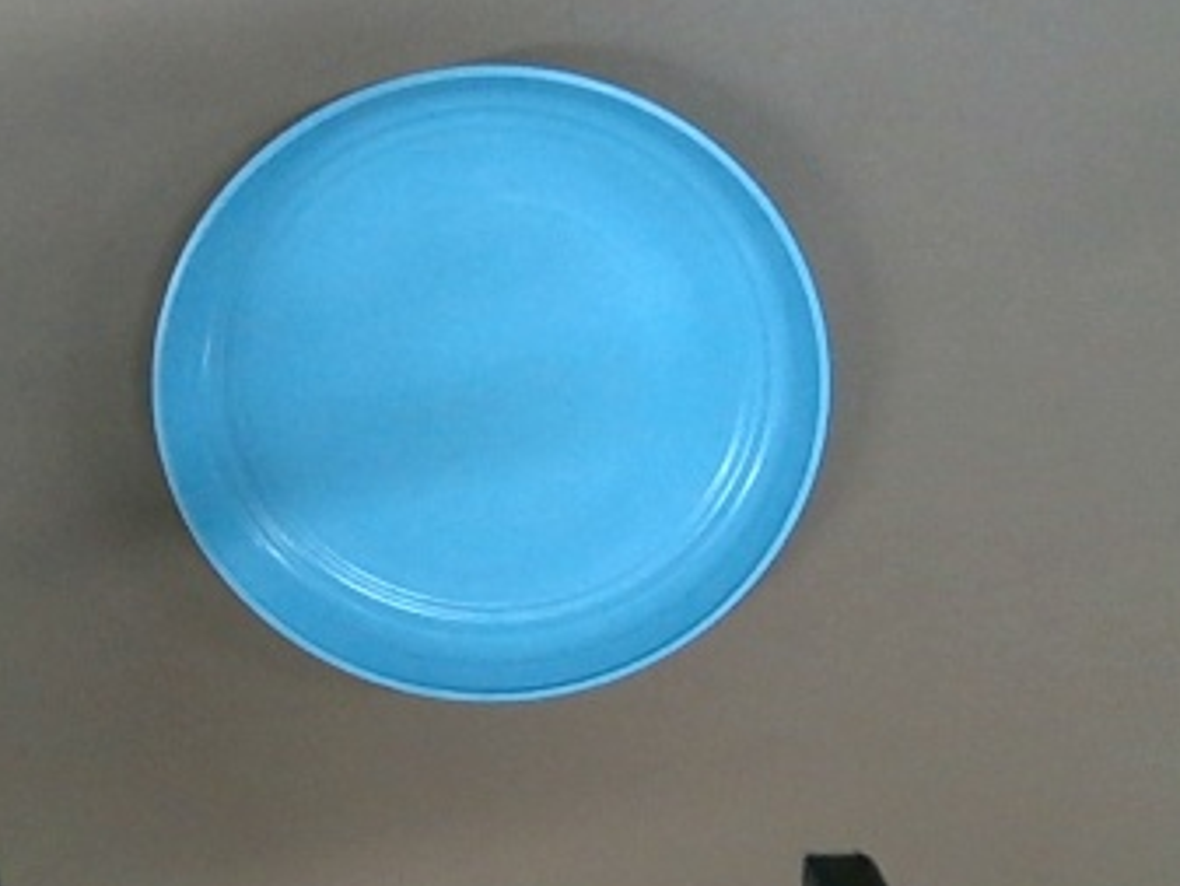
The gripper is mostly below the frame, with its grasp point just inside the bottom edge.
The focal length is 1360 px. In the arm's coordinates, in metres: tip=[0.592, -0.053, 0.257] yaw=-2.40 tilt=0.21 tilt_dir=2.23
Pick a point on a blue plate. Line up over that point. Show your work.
Blue plate: pixel (495, 369)
Where the gripper would land: (465, 306)
Gap right in the picture ~ 0.009 m
Gap up in the picture ~ -0.020 m
Picture right, in the arm's axes = (cos(yaw), sin(yaw)) = (cos(-2.40), sin(-2.40)) = (-0.737, -0.675)
Picture up, in the arm's axes = (-sin(yaw), cos(yaw)) = (0.675, -0.737)
Move = gap right * picture right + gap up * picture up = 0.009 * (-0.737, -0.675) + (-0.020) * (0.675, -0.737) = (-0.020, 0.009) m
Goal = tip + move = (0.592, -0.053) + (-0.020, 0.009) = (0.572, -0.044) m
Distance to move = sqrt((-0.020)**2 + 0.009**2) = 0.022 m
Lined up before the move (within 0.02 m)? 0.022 >= 0.02, so no
